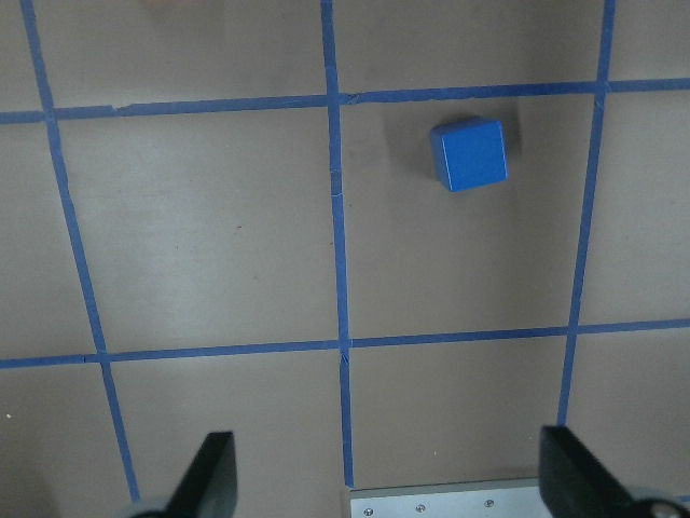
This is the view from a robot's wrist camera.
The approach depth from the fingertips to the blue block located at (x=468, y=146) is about 26 cm.
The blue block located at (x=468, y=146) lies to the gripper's right.
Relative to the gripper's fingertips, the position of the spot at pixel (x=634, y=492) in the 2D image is lower.
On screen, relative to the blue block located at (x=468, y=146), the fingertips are lower.
